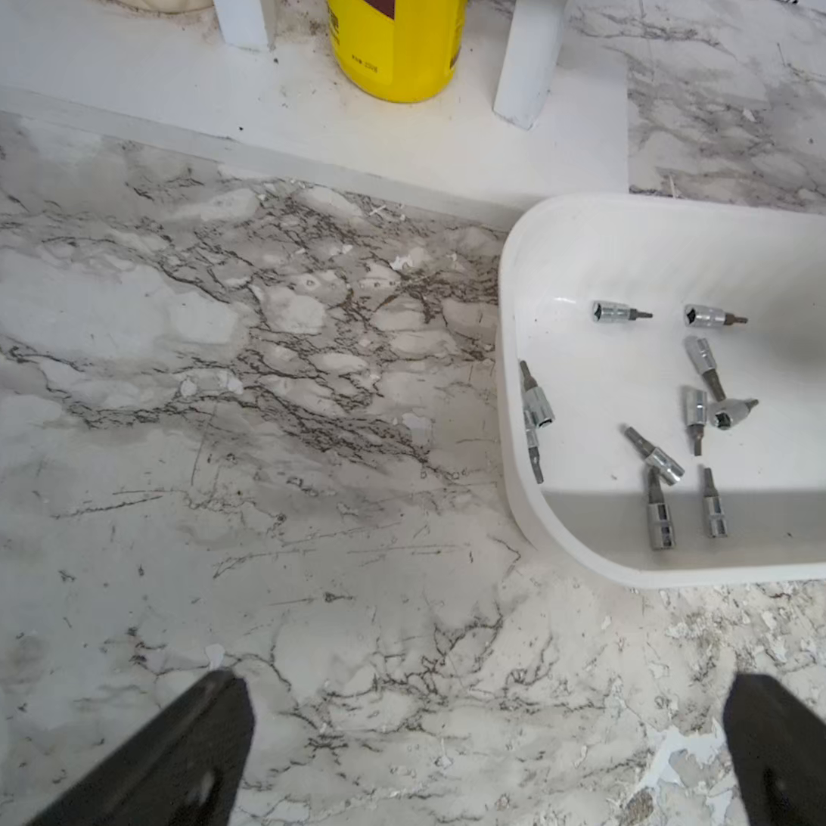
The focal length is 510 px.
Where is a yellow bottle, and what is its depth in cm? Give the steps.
Pixel: (396, 16)
Endpoints: (330, 24), (464, 24)
Size in the image = 464 - 330 = 134 px
Actual size ~ 6.9 cm
Distance = focal length * actual size / size in the image = 510 * 6.9 / 134 = 26.3 cm
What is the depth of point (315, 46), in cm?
29.4
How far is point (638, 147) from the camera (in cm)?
34.6
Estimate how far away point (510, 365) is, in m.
0.194
